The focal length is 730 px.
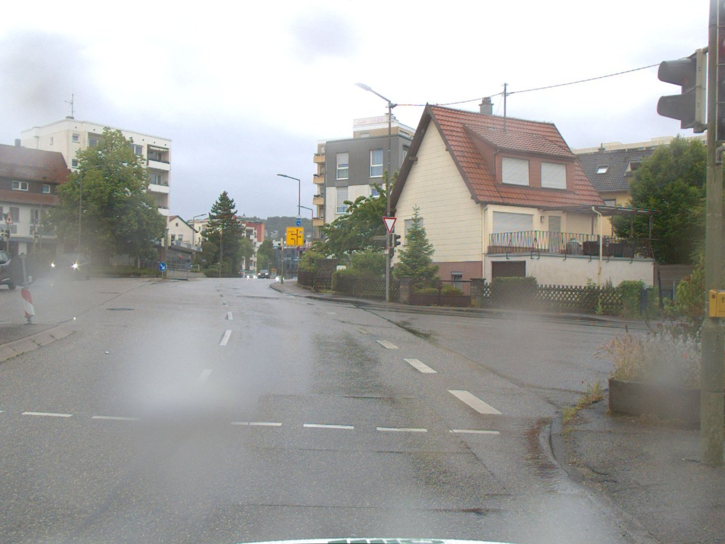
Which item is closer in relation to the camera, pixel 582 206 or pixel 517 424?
pixel 517 424

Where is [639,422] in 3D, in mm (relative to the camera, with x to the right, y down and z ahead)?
(2633, 1363, 7015)

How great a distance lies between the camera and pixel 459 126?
35811 millimetres

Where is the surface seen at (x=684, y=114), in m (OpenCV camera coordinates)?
(2.62, -1.22, 6.00)

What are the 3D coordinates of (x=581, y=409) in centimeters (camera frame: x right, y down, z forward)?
(231, 138, 777)

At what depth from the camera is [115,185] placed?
232 feet

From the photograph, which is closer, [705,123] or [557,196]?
[705,123]

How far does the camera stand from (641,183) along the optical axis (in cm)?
4146

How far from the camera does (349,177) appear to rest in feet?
210

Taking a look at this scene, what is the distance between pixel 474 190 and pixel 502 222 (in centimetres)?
195

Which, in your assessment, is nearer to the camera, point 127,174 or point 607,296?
point 607,296

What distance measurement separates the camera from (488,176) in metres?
34.1

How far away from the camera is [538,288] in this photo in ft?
90.1

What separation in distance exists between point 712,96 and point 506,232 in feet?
91.6

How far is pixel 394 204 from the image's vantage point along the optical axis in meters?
38.9

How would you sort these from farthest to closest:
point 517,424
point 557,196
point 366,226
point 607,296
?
point 366,226, point 557,196, point 607,296, point 517,424

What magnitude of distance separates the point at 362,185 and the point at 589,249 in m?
33.8

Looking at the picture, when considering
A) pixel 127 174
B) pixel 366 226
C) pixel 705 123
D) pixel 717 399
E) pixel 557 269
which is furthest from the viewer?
pixel 127 174

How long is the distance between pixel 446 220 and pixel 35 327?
23812 millimetres

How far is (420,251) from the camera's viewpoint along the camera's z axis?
3229cm

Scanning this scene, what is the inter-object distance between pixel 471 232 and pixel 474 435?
27.2 m

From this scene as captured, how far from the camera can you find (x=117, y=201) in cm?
7021

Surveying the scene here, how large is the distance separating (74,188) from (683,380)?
7229 cm
